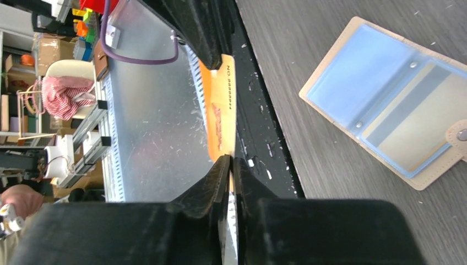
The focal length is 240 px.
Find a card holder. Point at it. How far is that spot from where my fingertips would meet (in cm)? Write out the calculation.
Where the fingertips would meet: at (229, 160), depth ≈ 14.9 cm
Card holder: at (385, 86), depth ≈ 23.3 cm
Forward = object depth - fingertip depth = 23.3 - 14.9 = 8.4 cm
Right of the fingertips ≈ 15.1 cm
Down from the fingertips ≈ -6.2 cm
Distance = sqrt(forward^2 + right^2 + down^2) = sqrt(8.4^2 + 15.1^2 + (-6.2)^2) = 18.4 cm
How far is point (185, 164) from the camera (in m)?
0.44
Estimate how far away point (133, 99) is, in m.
0.60
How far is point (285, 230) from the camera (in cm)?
3.2
